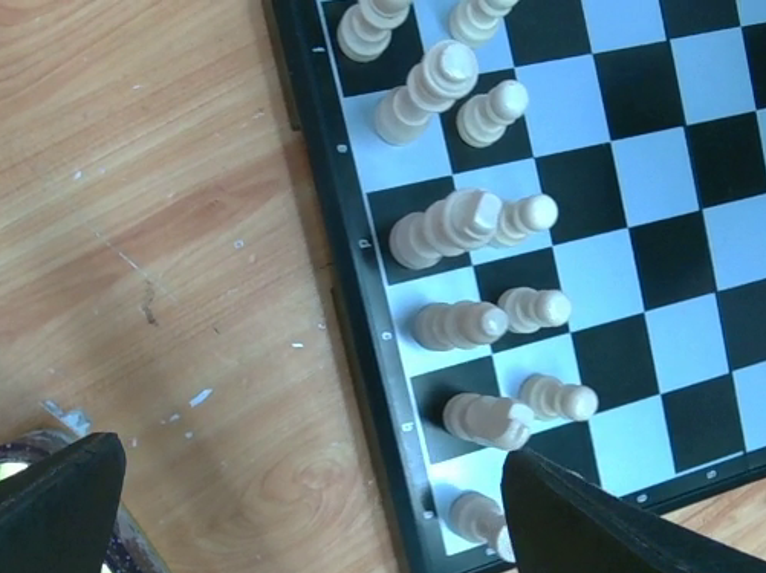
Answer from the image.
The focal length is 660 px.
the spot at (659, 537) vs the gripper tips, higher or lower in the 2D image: lower
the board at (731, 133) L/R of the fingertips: right
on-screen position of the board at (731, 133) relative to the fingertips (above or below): above
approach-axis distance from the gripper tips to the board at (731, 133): 14.8 centimeters
